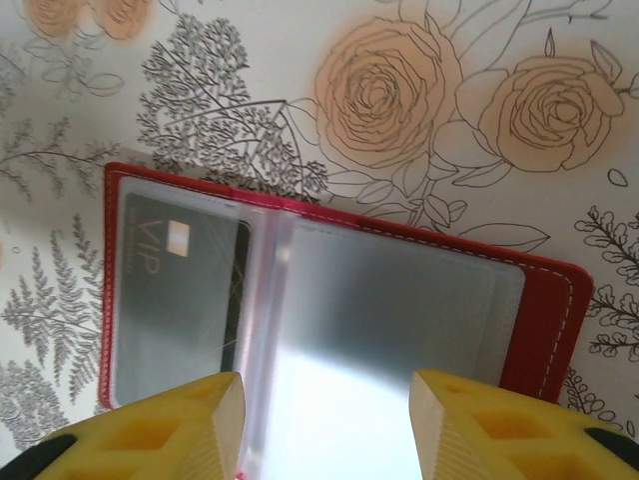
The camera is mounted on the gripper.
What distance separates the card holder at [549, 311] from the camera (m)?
0.093 m
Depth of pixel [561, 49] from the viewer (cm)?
8.6 cm
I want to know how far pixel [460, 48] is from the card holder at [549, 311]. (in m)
0.067 m
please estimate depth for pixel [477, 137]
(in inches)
3.8 in
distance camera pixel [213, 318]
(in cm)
13.0 cm
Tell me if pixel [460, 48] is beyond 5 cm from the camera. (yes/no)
yes
